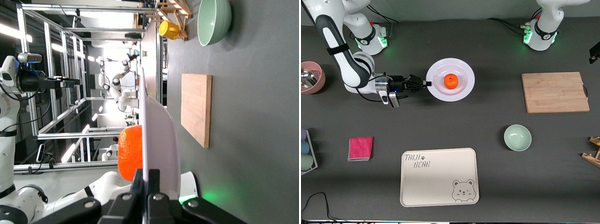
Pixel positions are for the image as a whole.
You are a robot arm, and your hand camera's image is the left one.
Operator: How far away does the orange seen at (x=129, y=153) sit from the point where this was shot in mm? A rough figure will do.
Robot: 211 millimeters.
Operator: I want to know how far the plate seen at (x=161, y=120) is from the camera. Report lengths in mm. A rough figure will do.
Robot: 192 millimeters.
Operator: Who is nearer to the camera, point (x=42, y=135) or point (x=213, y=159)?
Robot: Point (x=213, y=159).
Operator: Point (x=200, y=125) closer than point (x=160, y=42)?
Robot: Yes.
